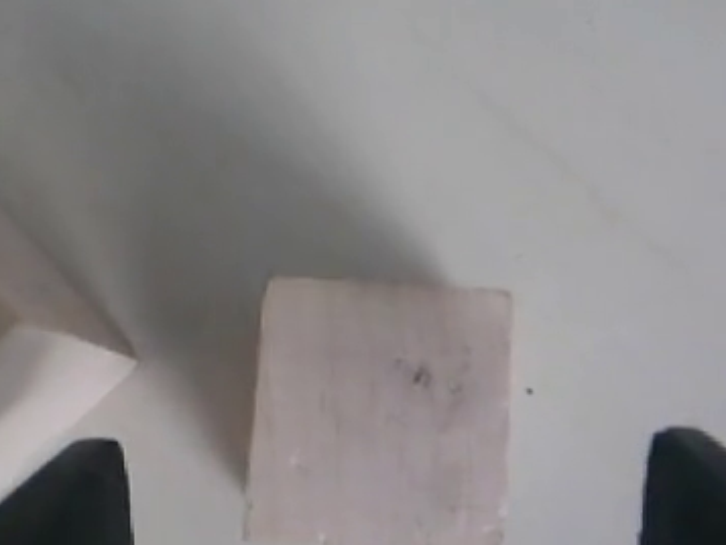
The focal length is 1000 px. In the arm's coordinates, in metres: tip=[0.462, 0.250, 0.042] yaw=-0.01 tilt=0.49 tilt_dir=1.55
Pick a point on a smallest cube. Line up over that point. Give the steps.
Smallest cube: pixel (381, 415)
Spot straight below the gripper: (381, 483)
Error right in the image ≈ 0.000 m
Error up in the image ≈ 0.010 m
Image right, in the arm's axes = (cos(yaw), sin(yaw)) = (cos(-0.01), sin(-0.01)) = (1.000, -0.010)
Image up, in the arm's axes = (-sin(yaw), cos(yaw)) = (0.010, 1.000)
Move = error right · image right + error up · image up = 0.000 · (1.000, -0.010) + 0.010 · (0.010, 1.000) = (0.000, 0.010) m
Goal = tip + move = (0.462, 0.250) + (0.000, 0.010) = (0.462, 0.260) m
Distance to move = √(0.000² + 0.010²) = 0.010 m
Already lined up (within 0.02 m)? 0.010 < 0.02, so yes
